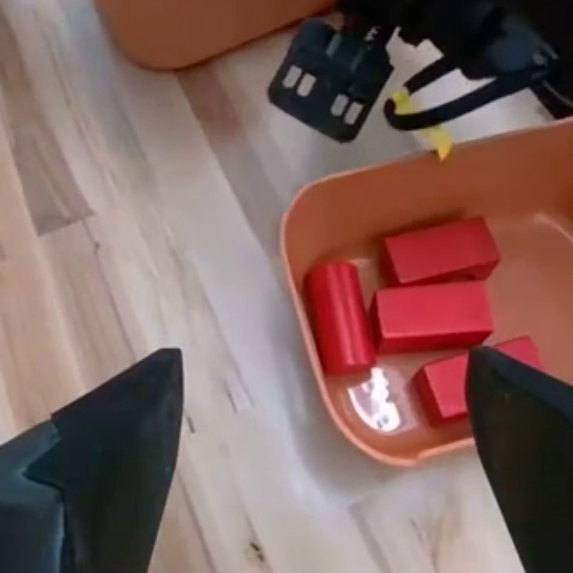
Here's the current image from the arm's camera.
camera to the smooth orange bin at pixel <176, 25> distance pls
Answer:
37.8 cm
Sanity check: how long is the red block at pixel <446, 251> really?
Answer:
6.5 cm
